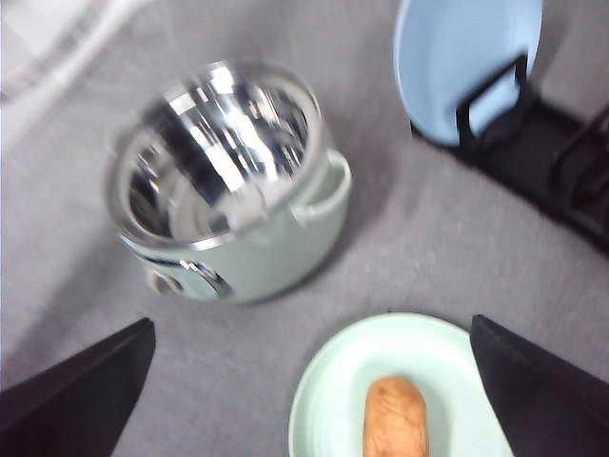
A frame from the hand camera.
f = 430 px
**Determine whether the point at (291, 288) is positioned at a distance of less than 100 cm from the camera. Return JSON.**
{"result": true}

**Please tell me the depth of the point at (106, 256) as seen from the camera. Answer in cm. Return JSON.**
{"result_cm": 58.4}

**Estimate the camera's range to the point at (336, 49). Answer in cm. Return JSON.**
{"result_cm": 69.2}

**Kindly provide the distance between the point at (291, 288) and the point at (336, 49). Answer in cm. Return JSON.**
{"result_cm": 41.5}

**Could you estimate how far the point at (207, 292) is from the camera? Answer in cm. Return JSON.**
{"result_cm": 42.2}

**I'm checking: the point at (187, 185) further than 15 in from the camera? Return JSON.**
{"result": true}

